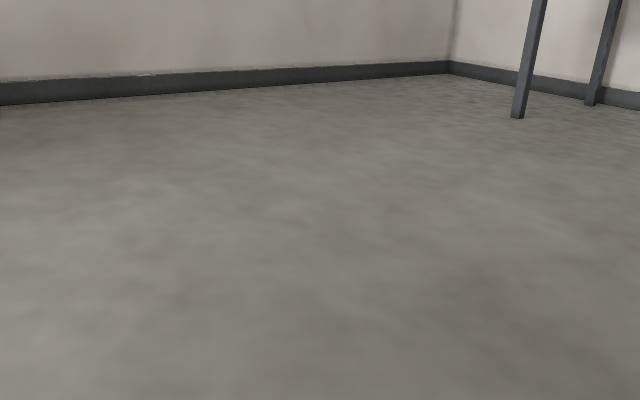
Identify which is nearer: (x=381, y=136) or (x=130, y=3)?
(x=381, y=136)

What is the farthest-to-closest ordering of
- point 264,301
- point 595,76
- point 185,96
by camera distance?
point 595,76 > point 185,96 > point 264,301

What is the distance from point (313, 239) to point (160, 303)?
318mm

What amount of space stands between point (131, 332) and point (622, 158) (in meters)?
1.526

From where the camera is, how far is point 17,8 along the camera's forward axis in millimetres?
1738

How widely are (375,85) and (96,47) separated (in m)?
1.298

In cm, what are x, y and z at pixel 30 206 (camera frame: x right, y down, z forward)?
(-57.4, 1.3, 103.9)

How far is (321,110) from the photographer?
2.009 meters

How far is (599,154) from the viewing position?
64.55 inches

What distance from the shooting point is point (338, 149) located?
5.022ft

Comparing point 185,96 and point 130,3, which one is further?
point 185,96

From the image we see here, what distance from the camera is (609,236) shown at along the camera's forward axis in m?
1.060

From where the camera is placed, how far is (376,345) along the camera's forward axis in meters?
0.691

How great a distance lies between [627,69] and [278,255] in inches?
86.26

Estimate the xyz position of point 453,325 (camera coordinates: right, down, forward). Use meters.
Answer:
(0.189, 0.178, 0.743)

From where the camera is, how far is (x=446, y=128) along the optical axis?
1.849 metres

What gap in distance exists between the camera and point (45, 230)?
0.946m

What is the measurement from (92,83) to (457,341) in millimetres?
1728

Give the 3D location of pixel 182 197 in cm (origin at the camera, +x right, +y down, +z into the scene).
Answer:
(-29.5, -0.5, 112.6)

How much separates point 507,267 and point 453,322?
0.722 ft

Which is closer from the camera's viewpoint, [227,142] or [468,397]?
[468,397]

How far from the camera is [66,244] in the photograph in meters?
0.902

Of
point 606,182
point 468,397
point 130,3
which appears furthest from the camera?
point 130,3
